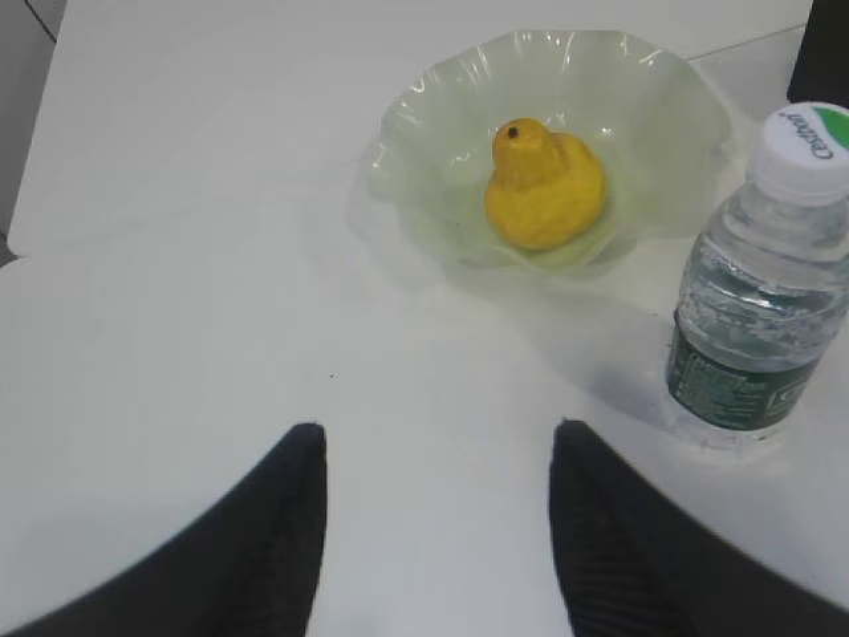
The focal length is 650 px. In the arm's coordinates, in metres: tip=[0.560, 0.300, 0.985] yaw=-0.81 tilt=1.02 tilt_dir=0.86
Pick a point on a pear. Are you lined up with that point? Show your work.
Pear: pixel (543, 186)
Going straight down, the gripper lands: below the picture
Error right in the picture ≈ 0.040 m
Error up in the picture ≈ 0.232 m
Picture right, in the arm's axes = (cos(yaw), sin(yaw)) = (cos(-0.81), sin(-0.81)) = (0.689, -0.724)
Picture up, in the arm's axes = (-sin(yaw), cos(yaw)) = (0.724, 0.689)
Move = error right * picture right + error up * picture up = 0.040 * (0.689, -0.724) + 0.232 * (0.724, 0.689) = (0.196, 0.131) m
Target = tip + move = (0.560, 0.300) + (0.196, 0.131) = (0.756, 0.431) m
Length of the move = sqrt(0.196^2 + 0.131^2) = 0.236 m
Lined up (within 0.02 m)? 0.236 >= 0.02, so no
